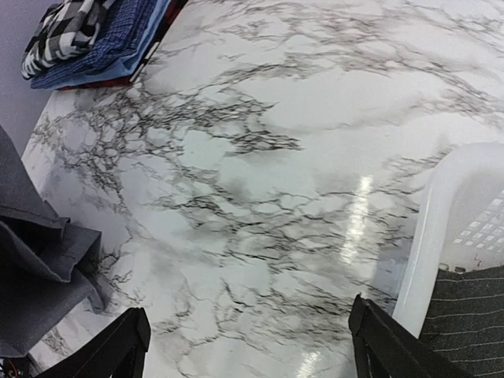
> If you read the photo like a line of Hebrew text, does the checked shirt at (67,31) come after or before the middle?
After
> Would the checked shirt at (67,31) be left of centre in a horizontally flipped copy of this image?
No
